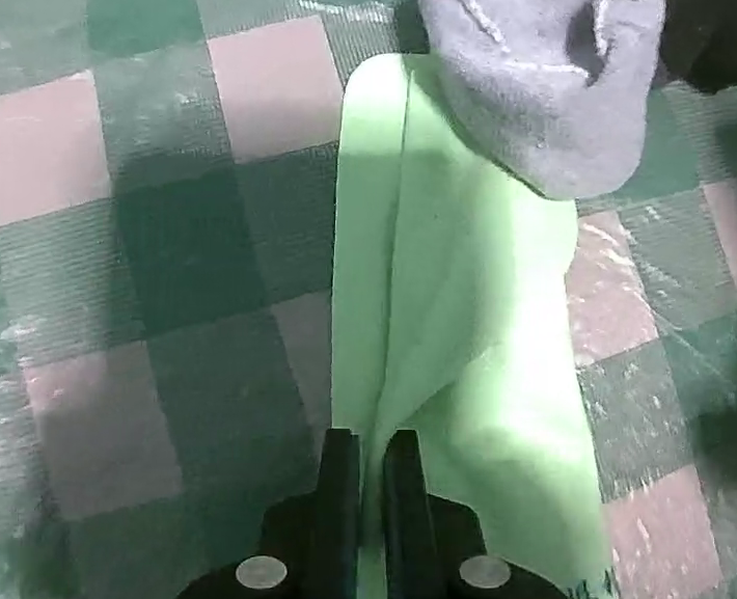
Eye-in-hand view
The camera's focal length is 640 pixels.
- Estimate depth: the point at column 634, row 359.
- 15.0 cm
- For this image, is the point at column 371, row 571 less than 20 cm away from the camera? Return a boolean.
- true
- Report the depth value at the point at column 608, row 325.
- 15.0 cm
- Which one is more in the foreground, the point at column 11, row 383 or the point at column 606, row 308?
- the point at column 11, row 383
- Distance between the point at column 622, row 327 and the point at column 634, row 359 please
- 0.9 cm
